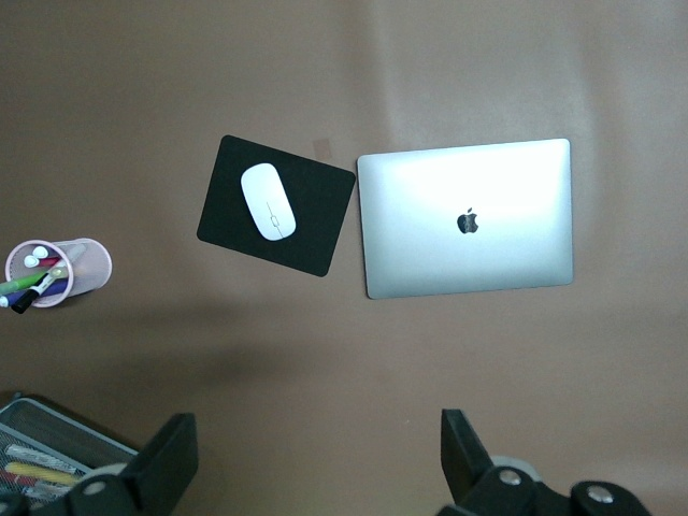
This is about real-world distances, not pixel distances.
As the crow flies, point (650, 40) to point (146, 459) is 751 mm.
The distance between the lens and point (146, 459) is 118 mm.
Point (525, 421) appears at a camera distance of 641 mm.
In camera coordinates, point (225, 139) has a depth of 611 mm.
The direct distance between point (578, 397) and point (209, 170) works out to 658 mm.
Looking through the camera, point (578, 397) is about 634 mm away.
